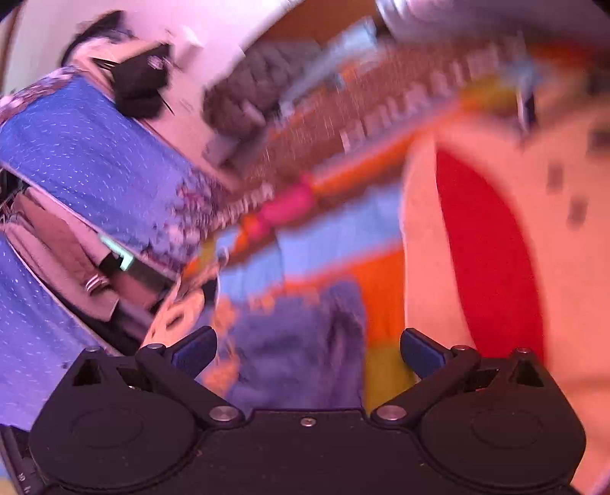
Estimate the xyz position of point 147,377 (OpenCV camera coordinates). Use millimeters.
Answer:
(-49, 35, 72)

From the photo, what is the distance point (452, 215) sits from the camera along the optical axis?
20.2 centimetres

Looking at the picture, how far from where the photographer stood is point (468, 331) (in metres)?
0.137

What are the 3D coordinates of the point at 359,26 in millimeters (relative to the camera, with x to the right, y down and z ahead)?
(290, -1349, 1196)

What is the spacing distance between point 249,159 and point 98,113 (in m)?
0.911

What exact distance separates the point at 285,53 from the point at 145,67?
31.53 inches

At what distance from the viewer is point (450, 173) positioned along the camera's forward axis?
23.3 cm

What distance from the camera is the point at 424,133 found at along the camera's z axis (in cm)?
31.1

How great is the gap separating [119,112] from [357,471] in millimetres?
1590

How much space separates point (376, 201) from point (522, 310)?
0.196m

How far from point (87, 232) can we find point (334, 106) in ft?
3.144

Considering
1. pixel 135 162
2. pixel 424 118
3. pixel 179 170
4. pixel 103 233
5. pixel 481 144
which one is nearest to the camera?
pixel 481 144

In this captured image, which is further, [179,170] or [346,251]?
[179,170]

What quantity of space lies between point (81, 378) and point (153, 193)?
4.027ft

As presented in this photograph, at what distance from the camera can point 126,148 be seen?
103.3cm

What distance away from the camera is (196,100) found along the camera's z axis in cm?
161.9

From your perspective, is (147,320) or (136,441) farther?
(147,320)

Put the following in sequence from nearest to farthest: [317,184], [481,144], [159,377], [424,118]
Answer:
[159,377] → [481,144] → [424,118] → [317,184]

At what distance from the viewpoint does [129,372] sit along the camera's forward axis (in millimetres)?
72

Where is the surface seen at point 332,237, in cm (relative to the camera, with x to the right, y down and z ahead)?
(2.5, -2.6, 30.4)

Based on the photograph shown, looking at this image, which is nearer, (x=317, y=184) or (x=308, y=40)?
(x=317, y=184)

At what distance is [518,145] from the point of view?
185mm

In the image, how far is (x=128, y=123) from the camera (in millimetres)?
1066
